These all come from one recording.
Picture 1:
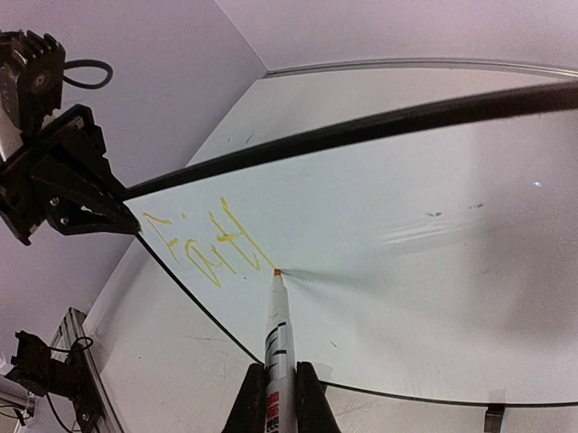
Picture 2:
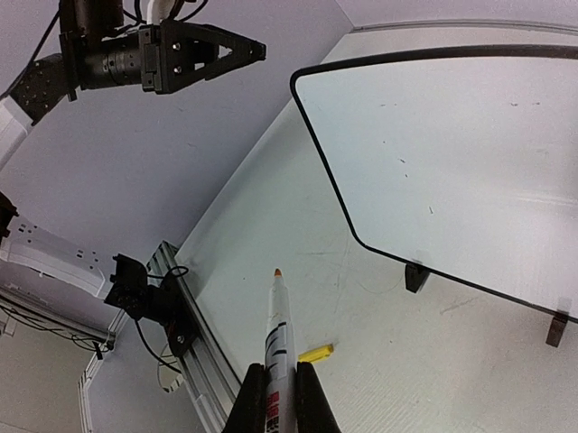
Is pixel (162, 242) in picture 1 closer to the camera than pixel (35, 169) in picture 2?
Yes
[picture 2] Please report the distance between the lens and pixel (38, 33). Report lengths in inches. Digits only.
15.2
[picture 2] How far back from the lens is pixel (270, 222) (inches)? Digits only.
20.5
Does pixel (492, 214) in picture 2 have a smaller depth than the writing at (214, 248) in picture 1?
No
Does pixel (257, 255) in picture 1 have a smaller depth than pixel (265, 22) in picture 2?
Yes
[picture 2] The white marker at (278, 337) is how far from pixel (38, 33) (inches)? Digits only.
26.2
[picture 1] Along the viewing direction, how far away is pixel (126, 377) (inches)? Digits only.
15.6
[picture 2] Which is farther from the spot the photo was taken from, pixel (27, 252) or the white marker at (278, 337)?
pixel (27, 252)
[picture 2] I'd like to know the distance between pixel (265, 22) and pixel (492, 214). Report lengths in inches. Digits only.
25.5
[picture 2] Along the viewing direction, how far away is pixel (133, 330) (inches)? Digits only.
25.3
